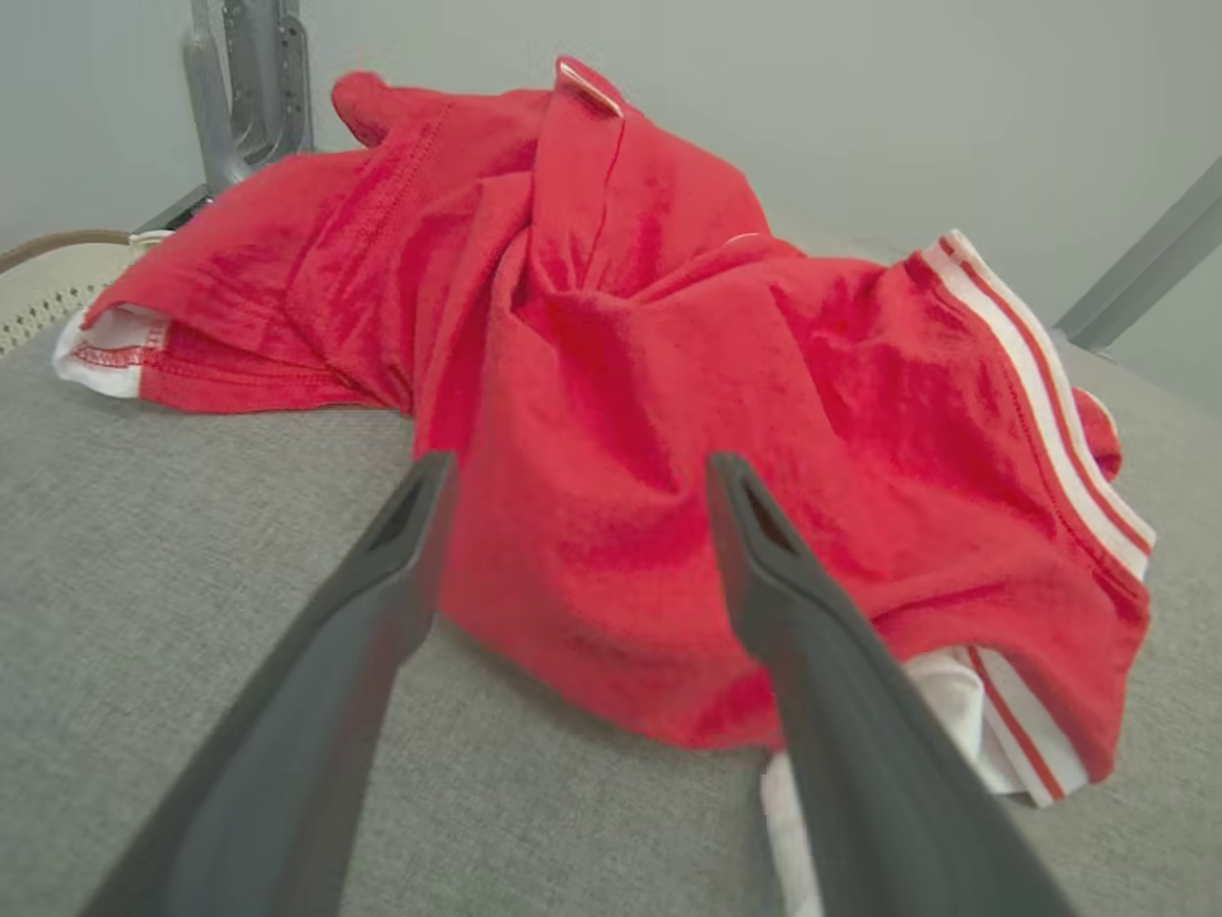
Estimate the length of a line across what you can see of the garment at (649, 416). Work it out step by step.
True span: about 32.8 cm
Endpoints: (201, 214), (1141, 638)
Span in the image = sqrt((1141 - 201)^2 + (638 - 214)^2) = 1031 px
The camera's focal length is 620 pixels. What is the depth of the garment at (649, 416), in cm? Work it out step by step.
Depth = focal length * true span / span in the image = 620 * 32.8 / 1031 = 19.7 cm
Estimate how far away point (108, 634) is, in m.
0.157
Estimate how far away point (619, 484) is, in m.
0.150
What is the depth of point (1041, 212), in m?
0.620
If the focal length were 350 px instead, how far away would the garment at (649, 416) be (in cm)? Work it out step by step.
Depth = focal length * true span / span in the image = 350 * 32.8 / 1031 = 11.1 cm
